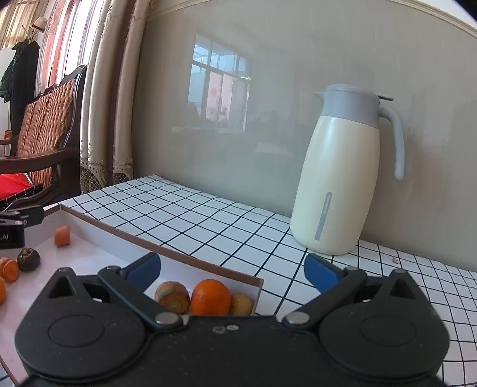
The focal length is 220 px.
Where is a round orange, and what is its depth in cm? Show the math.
Location: (211, 299)
Opposite edges: (191, 297), (231, 297)
Apparent size = 231 - 191 = 40 px
Actual size: about 3.8 cm
Distance = focal length * actual size / apparent size = 220 * 3.8 / 40 = 20.9 cm
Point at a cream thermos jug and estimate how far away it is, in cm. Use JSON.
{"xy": [337, 184], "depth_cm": 31.0}
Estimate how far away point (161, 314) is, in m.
0.058
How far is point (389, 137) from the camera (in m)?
0.350
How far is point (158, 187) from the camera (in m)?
0.551
